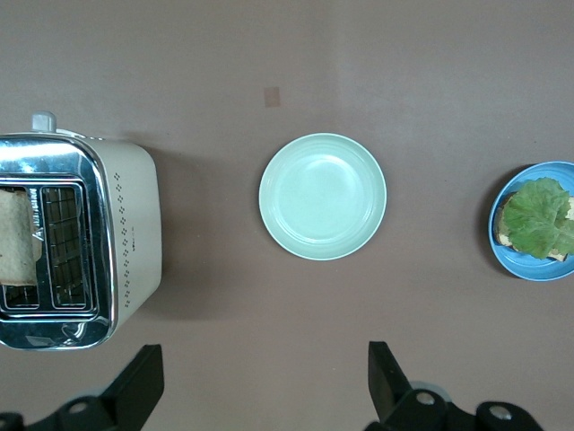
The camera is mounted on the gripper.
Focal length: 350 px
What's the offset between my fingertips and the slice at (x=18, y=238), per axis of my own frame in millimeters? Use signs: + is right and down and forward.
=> -291, -22, 220
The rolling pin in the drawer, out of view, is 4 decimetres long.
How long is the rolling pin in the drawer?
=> 4 decimetres
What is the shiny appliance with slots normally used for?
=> Toasting bread
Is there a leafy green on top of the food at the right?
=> Yes, there is
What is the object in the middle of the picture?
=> A pale green plate
